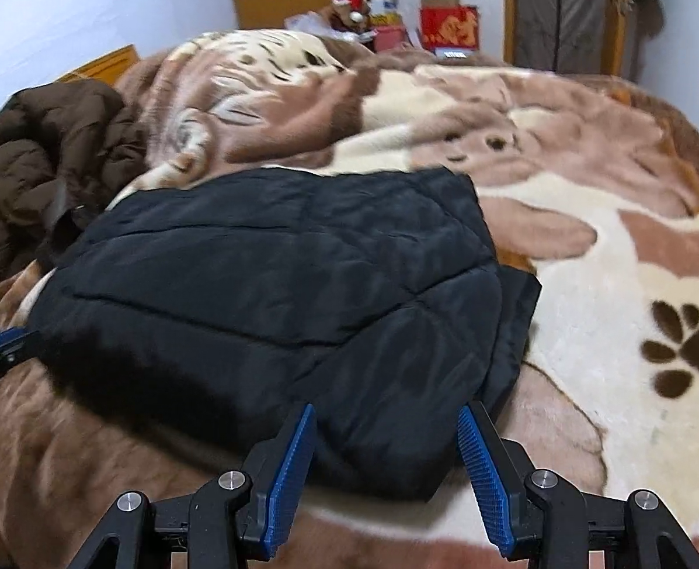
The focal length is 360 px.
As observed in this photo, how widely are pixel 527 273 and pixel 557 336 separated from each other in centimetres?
6.4

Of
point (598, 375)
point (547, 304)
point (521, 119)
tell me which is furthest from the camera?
point (521, 119)

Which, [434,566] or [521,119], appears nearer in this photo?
[434,566]

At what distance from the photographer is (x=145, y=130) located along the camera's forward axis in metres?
0.701

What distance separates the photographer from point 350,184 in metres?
0.291

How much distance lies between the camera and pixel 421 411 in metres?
0.180

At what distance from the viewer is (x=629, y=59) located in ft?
5.354

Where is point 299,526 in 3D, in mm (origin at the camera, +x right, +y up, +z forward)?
(-38, -161, 202)

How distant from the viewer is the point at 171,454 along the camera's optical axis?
254 millimetres

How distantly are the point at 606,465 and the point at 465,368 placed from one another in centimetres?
14.6

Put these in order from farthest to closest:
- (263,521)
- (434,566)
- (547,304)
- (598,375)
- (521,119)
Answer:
(521,119) → (547,304) → (598,375) → (434,566) → (263,521)

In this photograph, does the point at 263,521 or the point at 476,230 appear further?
the point at 476,230

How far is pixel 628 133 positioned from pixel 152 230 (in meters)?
0.776

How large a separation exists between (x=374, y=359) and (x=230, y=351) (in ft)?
0.281

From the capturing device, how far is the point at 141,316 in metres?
0.225

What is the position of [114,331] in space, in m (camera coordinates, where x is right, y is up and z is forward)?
(-0.181, -0.030, 0.230)

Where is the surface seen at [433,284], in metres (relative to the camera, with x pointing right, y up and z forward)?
(0.051, 0.000, 0.218)

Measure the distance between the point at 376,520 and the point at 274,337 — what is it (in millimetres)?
137

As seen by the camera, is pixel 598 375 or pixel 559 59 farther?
pixel 559 59

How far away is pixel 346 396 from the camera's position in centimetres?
18.9

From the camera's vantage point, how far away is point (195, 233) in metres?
0.260

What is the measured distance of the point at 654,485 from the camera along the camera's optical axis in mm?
158

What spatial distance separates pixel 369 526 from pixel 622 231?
1.321 feet
